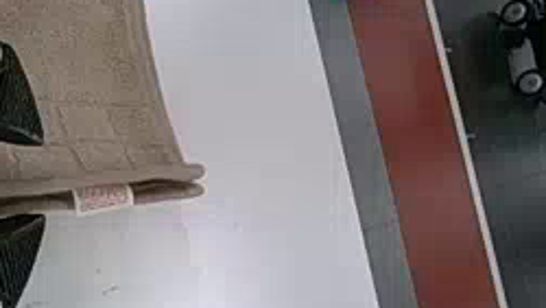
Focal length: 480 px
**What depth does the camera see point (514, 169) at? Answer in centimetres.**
338 centimeters

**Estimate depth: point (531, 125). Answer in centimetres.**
389 centimeters

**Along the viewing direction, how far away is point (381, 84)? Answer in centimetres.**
229 centimeters

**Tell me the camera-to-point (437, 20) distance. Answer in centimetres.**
297 centimeters

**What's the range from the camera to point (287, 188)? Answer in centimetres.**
41 centimeters

